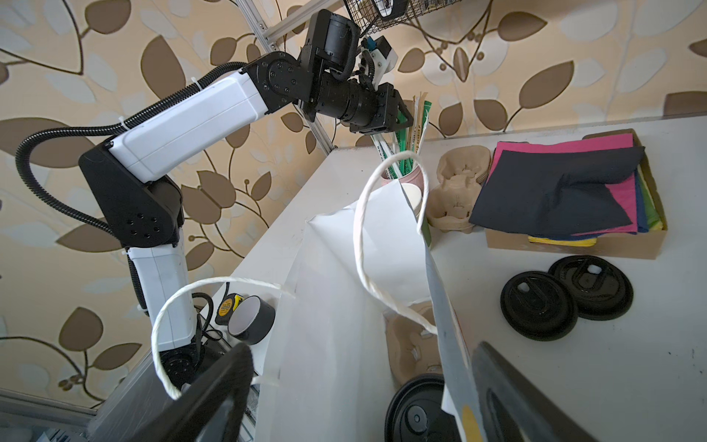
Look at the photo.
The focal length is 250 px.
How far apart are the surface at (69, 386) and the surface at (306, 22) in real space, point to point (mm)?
The distance is about 1057 mm.
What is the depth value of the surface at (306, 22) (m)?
Depth: 0.728 m.
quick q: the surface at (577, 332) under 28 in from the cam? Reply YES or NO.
YES
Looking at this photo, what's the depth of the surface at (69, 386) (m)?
About 0.581 m.
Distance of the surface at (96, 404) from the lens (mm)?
620 mm.
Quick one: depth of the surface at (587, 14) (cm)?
44.3 cm or so.
